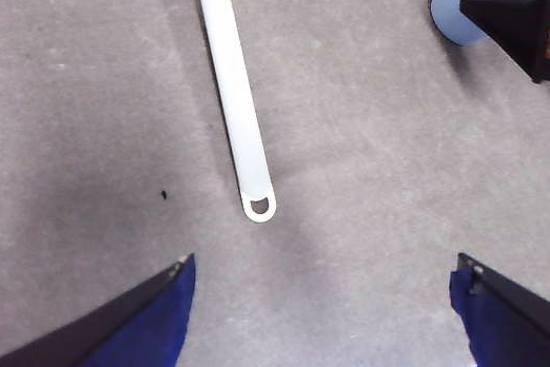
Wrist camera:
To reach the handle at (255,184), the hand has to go left.
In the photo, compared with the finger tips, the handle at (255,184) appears higher.
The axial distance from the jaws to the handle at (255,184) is 0.147 m.
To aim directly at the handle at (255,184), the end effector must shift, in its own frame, down.
